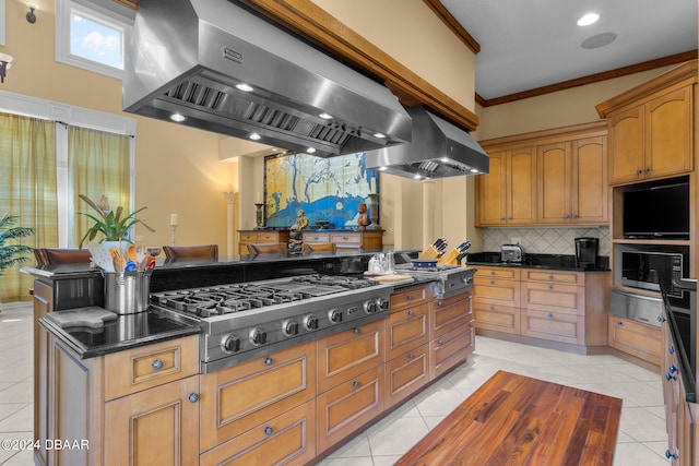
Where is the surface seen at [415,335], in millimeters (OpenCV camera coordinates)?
(478, 743, 2580)

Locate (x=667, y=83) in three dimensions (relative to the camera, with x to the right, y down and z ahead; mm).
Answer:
(2793, -1313, 3127)

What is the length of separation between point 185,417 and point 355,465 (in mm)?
1071

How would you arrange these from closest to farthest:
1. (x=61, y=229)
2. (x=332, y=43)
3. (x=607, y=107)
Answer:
(x=332, y=43)
(x=607, y=107)
(x=61, y=229)

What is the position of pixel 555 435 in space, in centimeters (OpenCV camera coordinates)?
(128, 126, 222)

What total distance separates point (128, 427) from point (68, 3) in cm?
766

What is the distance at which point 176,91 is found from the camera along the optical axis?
1580 millimetres

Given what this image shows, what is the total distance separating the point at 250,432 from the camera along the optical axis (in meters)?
1.48

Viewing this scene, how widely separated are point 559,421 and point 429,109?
252 centimetres

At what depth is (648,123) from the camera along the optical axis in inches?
131

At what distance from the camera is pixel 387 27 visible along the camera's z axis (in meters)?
2.52

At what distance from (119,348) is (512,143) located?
467 centimetres

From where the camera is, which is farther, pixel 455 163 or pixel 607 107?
pixel 607 107

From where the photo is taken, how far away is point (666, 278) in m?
3.21

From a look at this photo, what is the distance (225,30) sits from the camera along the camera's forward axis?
4.29ft

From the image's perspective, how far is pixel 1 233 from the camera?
17.8ft

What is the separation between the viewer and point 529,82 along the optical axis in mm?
4480

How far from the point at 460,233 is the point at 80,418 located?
409 cm

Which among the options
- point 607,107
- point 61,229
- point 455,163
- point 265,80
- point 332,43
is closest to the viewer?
point 265,80

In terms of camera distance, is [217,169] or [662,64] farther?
[217,169]

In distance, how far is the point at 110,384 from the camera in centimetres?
109

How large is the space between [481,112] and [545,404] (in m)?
3.94

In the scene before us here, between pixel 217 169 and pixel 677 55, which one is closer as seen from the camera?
pixel 677 55
